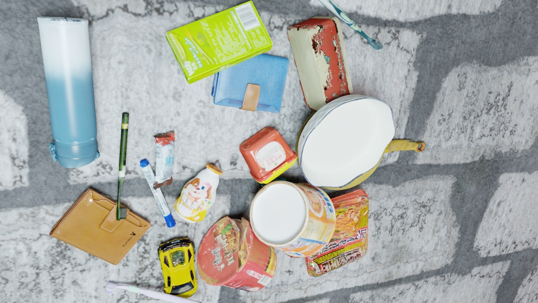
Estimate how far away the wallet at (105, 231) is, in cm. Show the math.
Endpoints: (67, 209), (131, 248)
True size ≈ 13.2 cm
Size in pixels = √((131 − 67)² + (248 − 209)²) = 75 px
Focal length ≈ 390 px
Distance = focal length × true size / size in pixels = 390 × 13.2 / 75 = 68.6 cm
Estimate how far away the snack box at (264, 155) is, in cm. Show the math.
Endpoints: (250, 173), (289, 146)
True size ≈ 9.1 cm
Size in pixels = √((289 − 250)² + (173 − 146)²) = 47 px
Distance = focal length × true size / size in pixels = 390 × 9.1 / 47 = 75.5 cm
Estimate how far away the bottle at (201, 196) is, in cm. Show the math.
Endpoints: (215, 166), (182, 219)
True size ≈ 11.6 cm
Size in pixels = √((215 − 182)² + (219 − 166)²) = 62 px
Distance = focal length × true size / size in pixels = 390 × 11.6 / 62 = 73.0 cm
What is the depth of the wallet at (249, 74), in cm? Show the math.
Endpoints: (212, 83), (285, 83)
True size ≈ 13.0 cm
Size in pixels = 285 − 212 = 73 px
Distance = focal length × true size / size in pixels = 390 × 13.0 / 73 = 69.5 cm
